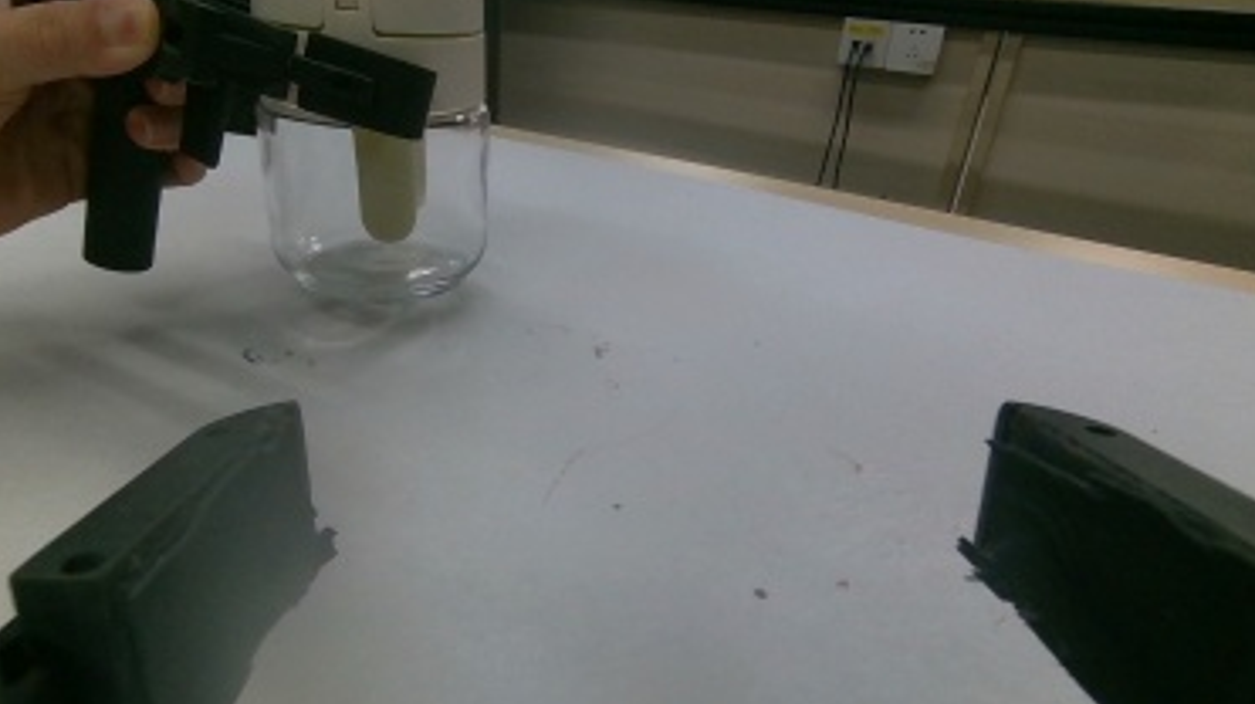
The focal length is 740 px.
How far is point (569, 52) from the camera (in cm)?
158.6
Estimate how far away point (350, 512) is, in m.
0.206
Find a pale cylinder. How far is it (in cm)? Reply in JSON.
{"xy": [390, 181], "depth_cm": 25.8}
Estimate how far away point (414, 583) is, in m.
0.185
